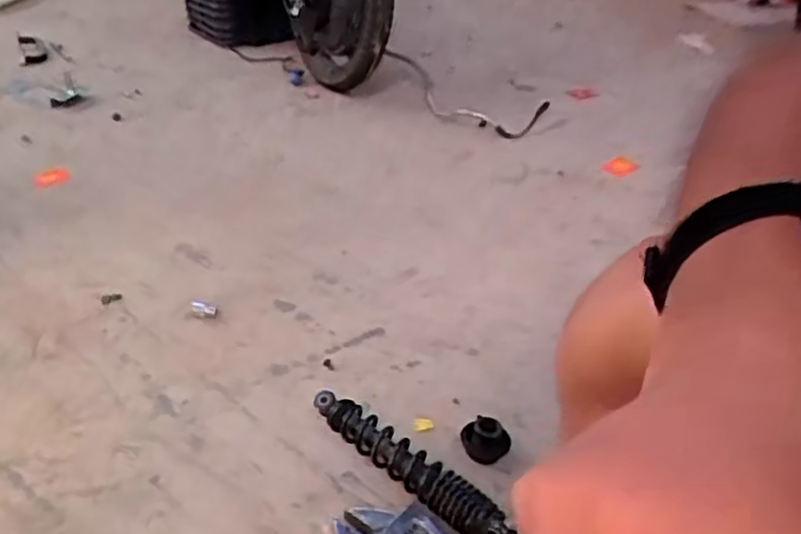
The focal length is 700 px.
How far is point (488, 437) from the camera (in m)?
0.789
